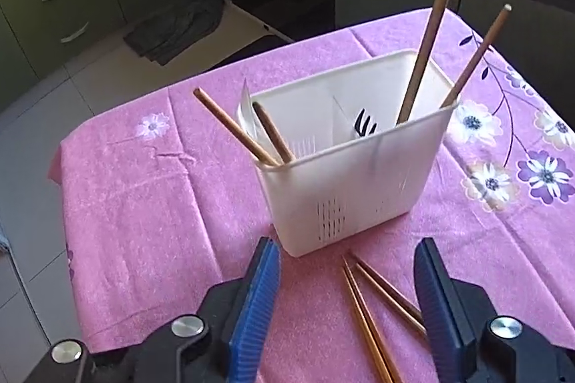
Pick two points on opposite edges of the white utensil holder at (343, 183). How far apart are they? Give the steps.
Physical size ≈ 13.3 cm
Opposite edges: (260, 179), (451, 114)
Apparent size = √((451 - 260)² + (179 - 114)²) = 202 px
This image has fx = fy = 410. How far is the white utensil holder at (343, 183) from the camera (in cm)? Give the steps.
Depth = focal length × physical size / apparent size = 410 × 13.3 / 202 = 27.0 cm
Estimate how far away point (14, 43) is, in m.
1.189
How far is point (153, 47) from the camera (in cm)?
161.8
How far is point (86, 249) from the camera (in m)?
0.354
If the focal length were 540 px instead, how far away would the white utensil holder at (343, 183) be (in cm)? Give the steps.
Depth = focal length × physical size / apparent size = 540 × 13.3 / 202 = 35.6 cm
